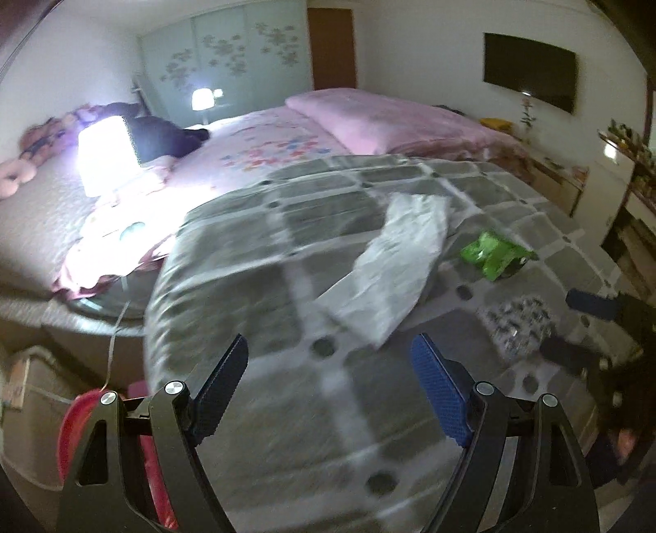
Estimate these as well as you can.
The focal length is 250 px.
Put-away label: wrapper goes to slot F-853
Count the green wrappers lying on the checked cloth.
There is one green wrapper on the cloth.
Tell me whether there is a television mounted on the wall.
Yes, there is a television on the wall.
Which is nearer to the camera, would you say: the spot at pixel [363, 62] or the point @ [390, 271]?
the point @ [390, 271]
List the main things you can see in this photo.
There is a checked cloth, a crumpled white item, a green wrapper, a clear packet, a bed with pink bedding, lamps, a wall-mounted TV and gripper jaws.
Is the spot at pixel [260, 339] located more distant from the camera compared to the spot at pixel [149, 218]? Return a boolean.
false
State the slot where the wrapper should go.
Slot F-853
